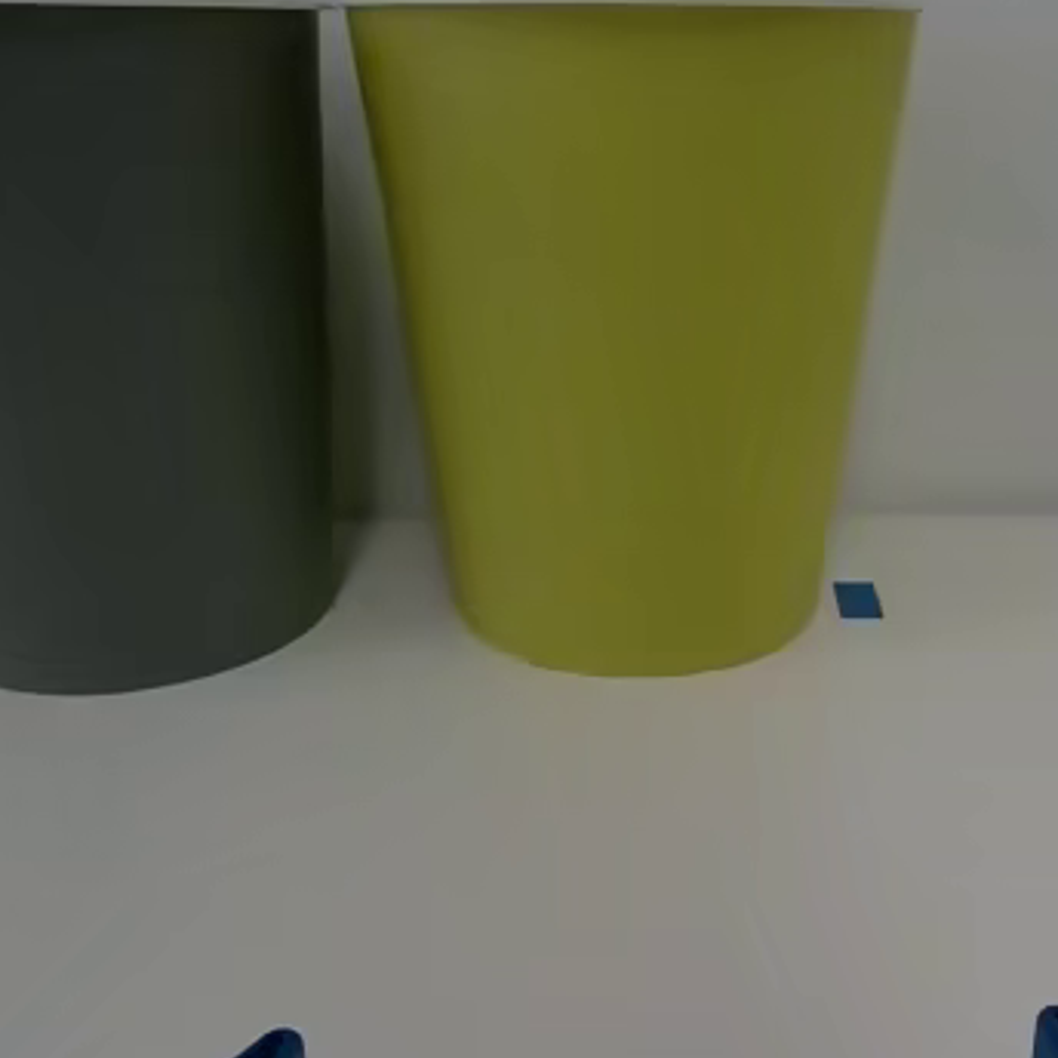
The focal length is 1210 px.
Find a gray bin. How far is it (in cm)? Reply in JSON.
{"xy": [124, 333], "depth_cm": 38.5}
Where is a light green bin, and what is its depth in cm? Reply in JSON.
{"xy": [628, 333], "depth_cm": 39.1}
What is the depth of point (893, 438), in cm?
60.8
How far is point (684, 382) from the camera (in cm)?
40.2
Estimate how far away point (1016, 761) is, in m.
0.418
